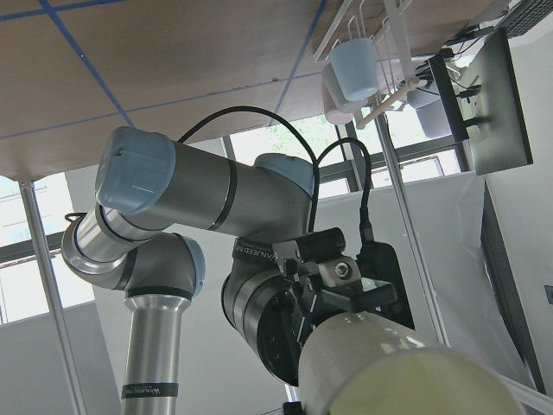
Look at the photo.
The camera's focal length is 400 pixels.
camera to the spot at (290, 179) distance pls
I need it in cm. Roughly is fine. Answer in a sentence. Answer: In camera coordinates, the spot at (290, 179) has a depth of 43cm.
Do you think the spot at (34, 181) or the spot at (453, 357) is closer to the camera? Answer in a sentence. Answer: The nearer to the camera, of the spot at (34, 181) and the spot at (453, 357), is the spot at (453, 357).
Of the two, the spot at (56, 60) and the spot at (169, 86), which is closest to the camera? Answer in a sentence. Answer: Of the spot at (56, 60) and the spot at (169, 86), the one in front from the camera's view is the spot at (56, 60).
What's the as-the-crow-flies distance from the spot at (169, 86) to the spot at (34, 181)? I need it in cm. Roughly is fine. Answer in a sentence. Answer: The distance of the spot at (169, 86) from the spot at (34, 181) is about 69cm.
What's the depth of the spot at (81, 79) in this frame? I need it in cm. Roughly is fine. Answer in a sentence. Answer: The estimated depth of the spot at (81, 79) from the camera is 70cm.
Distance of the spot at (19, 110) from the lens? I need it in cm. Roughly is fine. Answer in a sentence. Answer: The camera is separated from the spot at (19, 110) by 75cm.
